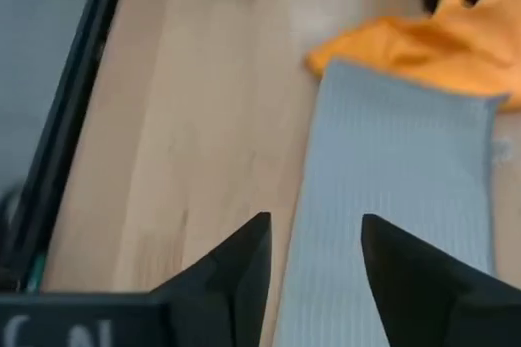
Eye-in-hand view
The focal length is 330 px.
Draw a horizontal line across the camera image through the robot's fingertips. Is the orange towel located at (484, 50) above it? Yes.
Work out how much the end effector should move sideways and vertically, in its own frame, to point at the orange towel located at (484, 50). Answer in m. Right 0.207 m / up 0.064 m.
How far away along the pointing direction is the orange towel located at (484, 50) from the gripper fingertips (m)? 0.288 m.
